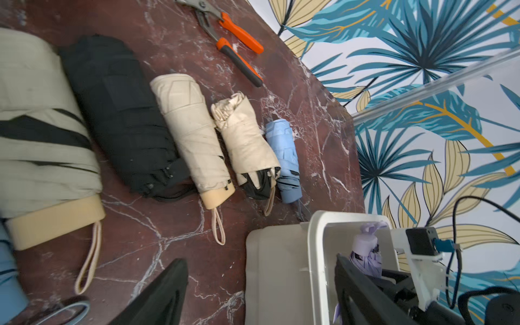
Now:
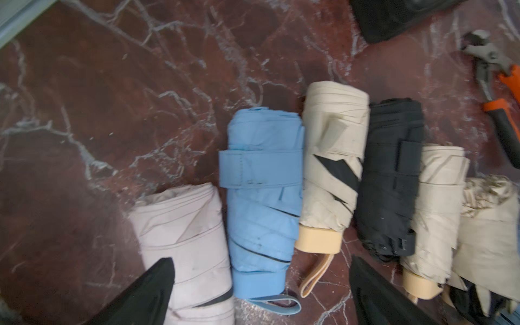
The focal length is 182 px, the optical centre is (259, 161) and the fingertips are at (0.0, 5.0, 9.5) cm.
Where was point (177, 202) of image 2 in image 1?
out of view
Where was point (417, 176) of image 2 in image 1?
[152, 109]
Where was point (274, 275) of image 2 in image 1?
out of view
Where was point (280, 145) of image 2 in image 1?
out of view
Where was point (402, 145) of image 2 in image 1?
[105, 81]
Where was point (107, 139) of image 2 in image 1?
out of view
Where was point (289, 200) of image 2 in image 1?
out of view
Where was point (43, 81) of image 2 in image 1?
out of view
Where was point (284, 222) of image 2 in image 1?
out of view
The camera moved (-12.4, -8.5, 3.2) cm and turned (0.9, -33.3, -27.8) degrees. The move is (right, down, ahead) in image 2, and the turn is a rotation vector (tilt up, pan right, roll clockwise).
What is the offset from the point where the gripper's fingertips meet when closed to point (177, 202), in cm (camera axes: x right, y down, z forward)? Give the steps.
Match in image 1: out of view, so can't triangulate
Estimated depth ≈ 13.6 cm
Right of the camera ≈ -6.1 cm
Down from the camera ≈ 2.8 cm
Offset = (right, down, depth) − fingertips = (-6.1, 2.8, 13.6) − (0.0, 5.0, 9.5) = (-6.1, -2.2, 4.1) cm
Between the fingers? no
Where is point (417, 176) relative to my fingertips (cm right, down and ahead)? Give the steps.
Match in image 1: (152, 109)
Lens distortion: small
Without the rotation = (152, 109) rotated by (-0.9, 33.3, 27.8) degrees = (295, 102)
Disparity in x = 295 − 417 = -122 px
Pixels from centre = 295 − 259 = 36 px
Depth = (focal length × move right − pixels from centre × move ahead) ÷ disparity = (182 × (-12.4) − 36 × 3.2) ÷ (-122) = (-2256.8 − 115.2) ÷ (-122) = -2372 ÷ (-122) = 19.4 cm
Right of the camera = (x − centre x) × depth ÷ focal length = (417 − 259) × 19.4 ÷ 182 = 16.8 cm
Down from the camera = (y − centre y) × depth ÷ focal length = (176 − 161) × 19.4 ÷ 182 = 1.6 cm
Offset = (right, down, depth) − fingertips = (16.8, 1.6, 19.4) − (0.0, 5.0, 9.5) = (16.8, -3.4, 9.9) cm
Between the fingers? no
